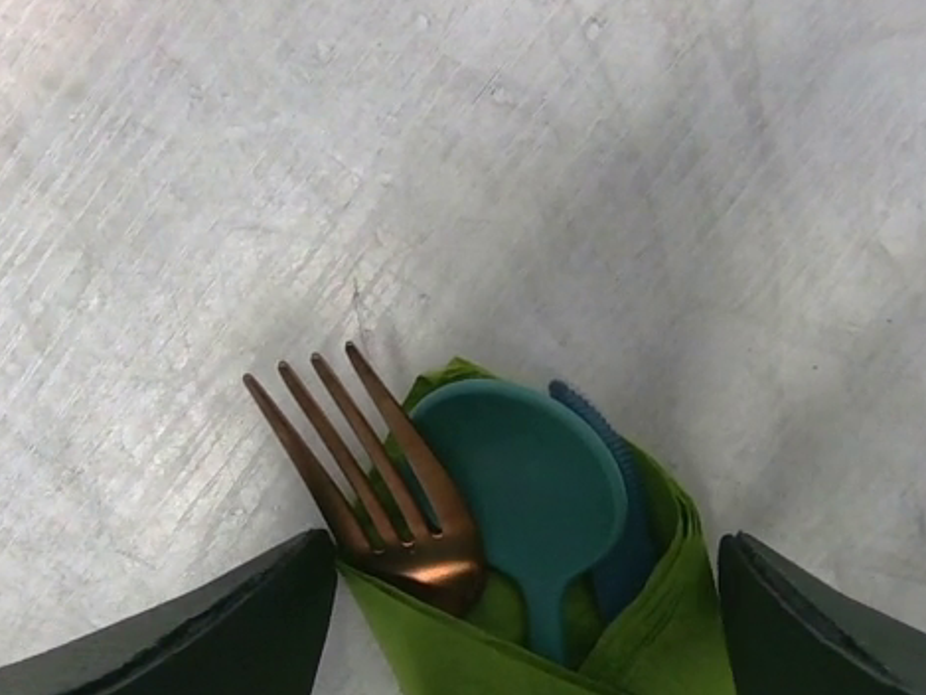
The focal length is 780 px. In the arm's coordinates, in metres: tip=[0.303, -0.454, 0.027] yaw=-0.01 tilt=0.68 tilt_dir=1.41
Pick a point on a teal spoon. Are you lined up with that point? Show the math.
Teal spoon: pixel (540, 480)
Going straight down, the gripper lands at: (528, 548)
Gap right in the image ≈ 0.002 m
Gap up in the image ≈ 0.015 m
Image right, in the arm's axes = (cos(yaw), sin(yaw)) = (cos(-0.01), sin(-0.01)) = (1.000, -0.010)
Image up, in the arm's axes = (-sin(yaw), cos(yaw)) = (0.010, 1.000)
Move = gap right × image right + gap up × image up = 0.002 × (1.000, -0.010) + 0.015 × (0.010, 1.000) = (0.002, 0.015) m
Target = tip + move = (0.303, -0.454) + (0.002, 0.015) = (0.305, -0.439) m
Distance to move = √(0.002² + 0.015²) = 0.015 m
Lined up (within 0.02 m)? 0.015 < 0.02, so yes
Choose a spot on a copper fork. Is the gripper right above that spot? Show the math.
Copper fork: pixel (433, 563)
Going straight down, the gripper lands at: (528, 548)
Gap right in the image ≈ -0.018 m
Gap up in the image ≈ -0.002 m
Image right, in the arm's axes = (cos(yaw), sin(yaw)) = (cos(-0.01), sin(-0.01)) = (1.000, -0.010)
Image up, in the arm's axes = (-sin(yaw), cos(yaw)) = (0.010, 1.000)
Move = gap right × image right + gap up × image up = -0.018 × (1.000, -0.010) + (-0.002) × (0.010, 1.000) = (-0.018, -0.002) m
Target = tip + move = (0.303, -0.454) + (-0.018, -0.002) = (0.285, -0.456) m
Distance to move = √((-0.018)² + (-0.002)²) = 0.018 m
Lined up (within 0.02 m)? 0.018 < 0.02, so yes
